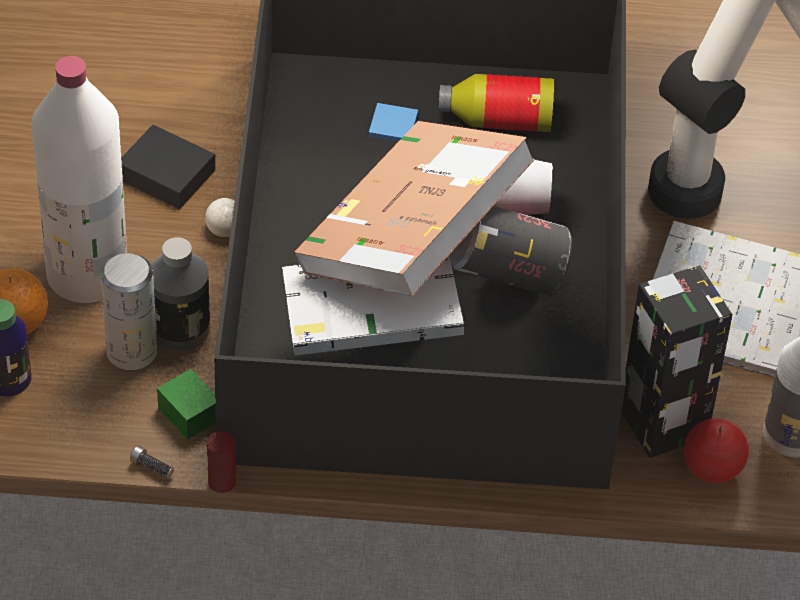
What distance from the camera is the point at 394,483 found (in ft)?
8.944

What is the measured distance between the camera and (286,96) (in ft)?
10.081

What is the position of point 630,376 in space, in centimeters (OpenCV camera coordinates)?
(23.5, 7.8, 274.0)

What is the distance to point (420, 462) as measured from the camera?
2.714m

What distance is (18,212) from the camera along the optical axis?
294.7 centimetres

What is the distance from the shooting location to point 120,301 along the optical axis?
2719mm

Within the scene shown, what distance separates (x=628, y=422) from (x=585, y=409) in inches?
6.34

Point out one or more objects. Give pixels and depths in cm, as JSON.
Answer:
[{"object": "can", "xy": [516, 251], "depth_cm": 273.2}, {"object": "cylinder", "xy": [221, 461], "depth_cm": 267.1}]

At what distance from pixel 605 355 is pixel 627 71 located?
433 mm

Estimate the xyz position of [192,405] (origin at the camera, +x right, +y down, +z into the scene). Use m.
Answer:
(-0.212, 0.108, 2.741)

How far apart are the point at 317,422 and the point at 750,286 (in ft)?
1.744

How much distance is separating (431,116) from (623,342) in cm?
52.6

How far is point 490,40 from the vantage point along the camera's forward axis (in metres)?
3.084

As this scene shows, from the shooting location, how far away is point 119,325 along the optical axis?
274.9 cm

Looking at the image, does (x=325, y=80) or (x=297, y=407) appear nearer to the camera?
(x=297, y=407)

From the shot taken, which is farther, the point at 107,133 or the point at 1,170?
the point at 1,170

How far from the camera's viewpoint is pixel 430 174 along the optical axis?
2.758m
